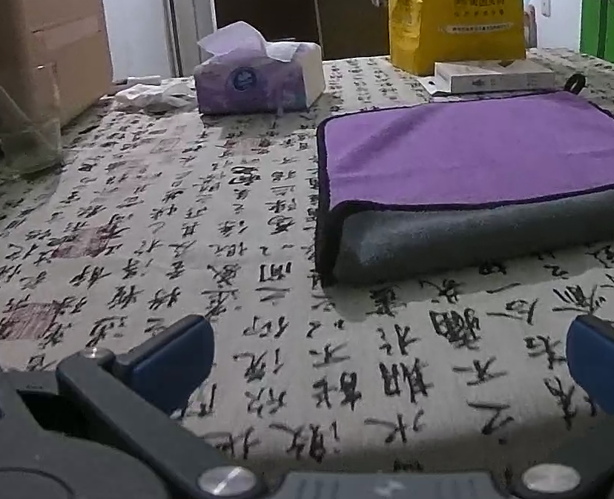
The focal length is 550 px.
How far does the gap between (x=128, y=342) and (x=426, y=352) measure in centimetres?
14.3

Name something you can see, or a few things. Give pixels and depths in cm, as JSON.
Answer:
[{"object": "bench", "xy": [136, 253], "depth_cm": 34.7}]

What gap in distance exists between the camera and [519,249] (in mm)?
285

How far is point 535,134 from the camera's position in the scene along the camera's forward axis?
444mm

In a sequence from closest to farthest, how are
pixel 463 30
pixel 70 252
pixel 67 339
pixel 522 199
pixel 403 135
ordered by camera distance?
1. pixel 67 339
2. pixel 522 199
3. pixel 70 252
4. pixel 403 135
5. pixel 463 30

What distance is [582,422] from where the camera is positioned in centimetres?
18.5

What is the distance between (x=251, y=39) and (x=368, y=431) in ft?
1.651

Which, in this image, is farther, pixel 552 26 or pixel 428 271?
pixel 552 26

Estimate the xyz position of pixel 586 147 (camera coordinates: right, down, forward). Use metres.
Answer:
(0.228, -0.080, 0.407)

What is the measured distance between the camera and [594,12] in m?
0.739

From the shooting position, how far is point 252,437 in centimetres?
20.2

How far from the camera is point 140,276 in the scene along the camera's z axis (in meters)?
0.319

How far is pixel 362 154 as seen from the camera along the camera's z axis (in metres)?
0.437

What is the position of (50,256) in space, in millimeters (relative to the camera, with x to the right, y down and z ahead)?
(-175, 8, 350)

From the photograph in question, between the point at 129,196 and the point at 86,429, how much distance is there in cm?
36.9

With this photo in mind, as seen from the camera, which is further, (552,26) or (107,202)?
(552,26)

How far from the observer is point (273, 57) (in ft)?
1.899

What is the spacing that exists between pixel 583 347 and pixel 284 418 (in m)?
0.121
